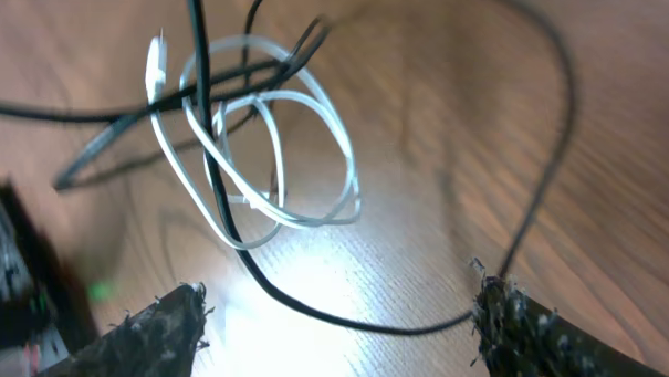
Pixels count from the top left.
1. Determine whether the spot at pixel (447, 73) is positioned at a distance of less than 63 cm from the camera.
yep
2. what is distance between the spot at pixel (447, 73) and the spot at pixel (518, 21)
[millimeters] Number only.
63
